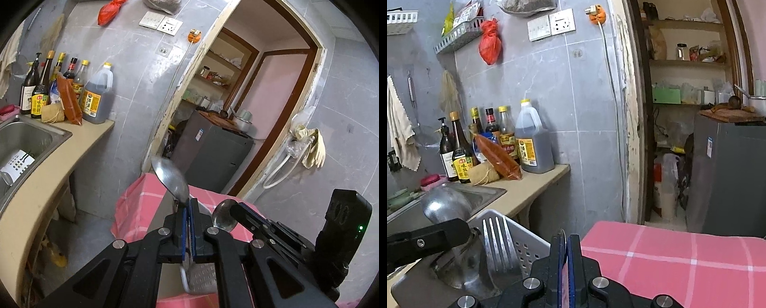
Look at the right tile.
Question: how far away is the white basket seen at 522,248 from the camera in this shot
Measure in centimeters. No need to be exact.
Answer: 16

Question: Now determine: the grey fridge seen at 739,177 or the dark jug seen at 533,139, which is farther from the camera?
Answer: grey fridge

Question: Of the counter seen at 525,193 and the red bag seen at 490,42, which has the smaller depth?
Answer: counter

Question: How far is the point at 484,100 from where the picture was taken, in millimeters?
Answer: 826

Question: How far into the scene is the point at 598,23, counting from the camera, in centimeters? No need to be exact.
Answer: 55

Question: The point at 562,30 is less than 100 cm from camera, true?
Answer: Yes

